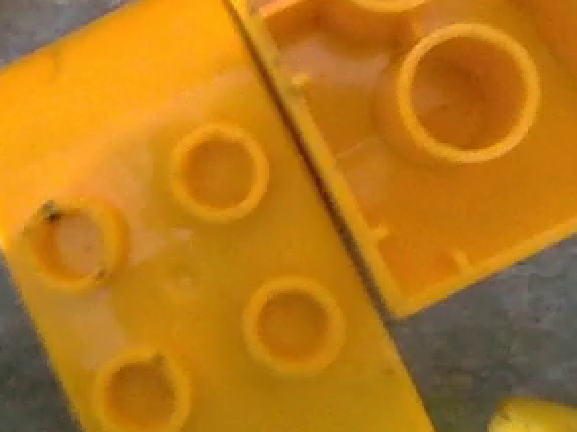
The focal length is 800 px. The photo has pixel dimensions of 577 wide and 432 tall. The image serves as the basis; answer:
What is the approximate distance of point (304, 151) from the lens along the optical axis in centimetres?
7.9

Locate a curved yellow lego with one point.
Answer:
(192, 286)

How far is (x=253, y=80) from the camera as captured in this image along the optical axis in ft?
0.255

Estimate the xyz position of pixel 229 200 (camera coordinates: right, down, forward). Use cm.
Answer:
(-0.6, -0.2, 7.8)

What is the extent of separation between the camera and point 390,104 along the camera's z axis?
77 millimetres

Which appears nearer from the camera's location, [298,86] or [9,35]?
[298,86]

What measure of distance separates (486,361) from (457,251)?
0.093 ft

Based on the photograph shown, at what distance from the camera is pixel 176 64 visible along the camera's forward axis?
0.262ft

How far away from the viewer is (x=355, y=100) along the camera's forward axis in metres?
0.080

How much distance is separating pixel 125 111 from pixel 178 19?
0.012 m

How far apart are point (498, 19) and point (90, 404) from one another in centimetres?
5.6

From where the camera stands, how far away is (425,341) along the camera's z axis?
3.90 inches

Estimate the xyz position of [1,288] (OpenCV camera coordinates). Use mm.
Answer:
(-36, 9, 98)

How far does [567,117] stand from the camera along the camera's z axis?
7.8cm

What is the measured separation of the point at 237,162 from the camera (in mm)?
77
